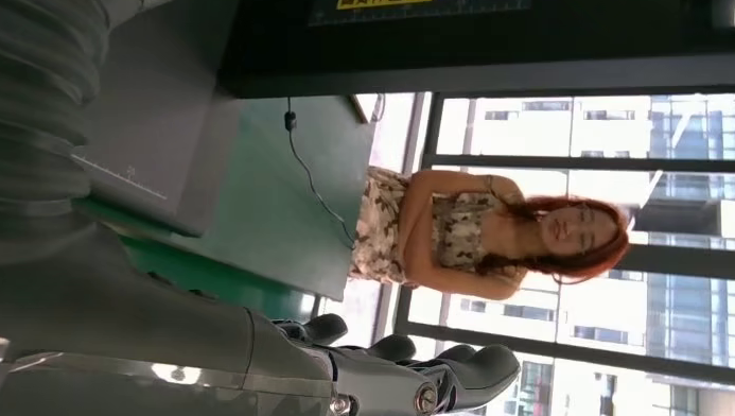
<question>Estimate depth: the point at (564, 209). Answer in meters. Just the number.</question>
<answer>1.05</answer>
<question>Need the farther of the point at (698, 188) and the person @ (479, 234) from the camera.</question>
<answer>point at (698, 188)</answer>
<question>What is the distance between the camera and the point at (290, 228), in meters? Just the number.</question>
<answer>0.63</answer>
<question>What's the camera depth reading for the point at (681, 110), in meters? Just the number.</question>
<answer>2.90</answer>
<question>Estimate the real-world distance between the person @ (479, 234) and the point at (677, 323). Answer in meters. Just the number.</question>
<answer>2.08</answer>
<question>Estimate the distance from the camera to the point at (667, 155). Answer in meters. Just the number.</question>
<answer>2.83</answer>
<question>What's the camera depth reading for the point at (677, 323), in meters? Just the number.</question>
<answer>2.49</answer>
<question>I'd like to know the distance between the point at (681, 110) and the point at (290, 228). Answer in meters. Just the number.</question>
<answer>3.21</answer>
